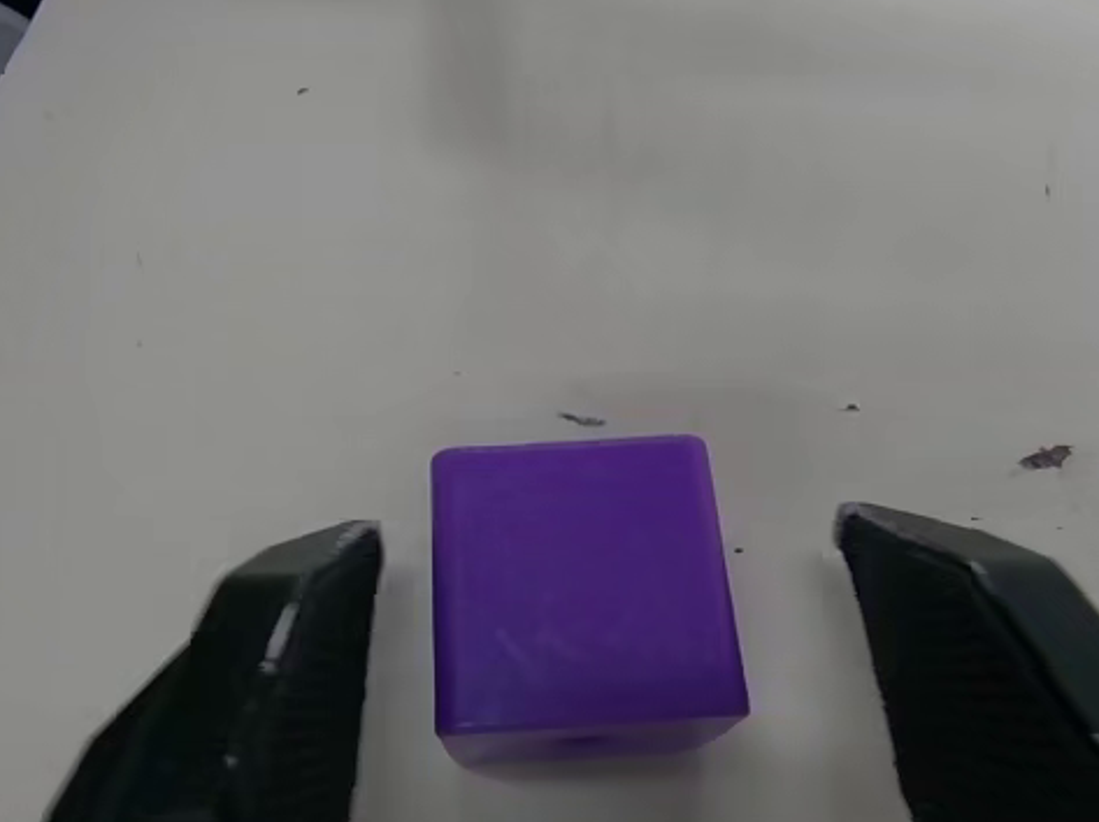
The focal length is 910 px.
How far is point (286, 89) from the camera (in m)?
0.15
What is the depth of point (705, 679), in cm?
8.4
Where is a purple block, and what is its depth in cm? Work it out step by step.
Pixel: (584, 588)
Opposite edges: (433, 609), (730, 593)
Size in pixels = √((730 - 433)² + (609 - 593)²) = 297 px
True size ≈ 2.8 cm
Depth = focal length · true size / size in pixels = 910 · 2.8 / 297 = 8.6 cm
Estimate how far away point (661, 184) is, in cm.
13.9
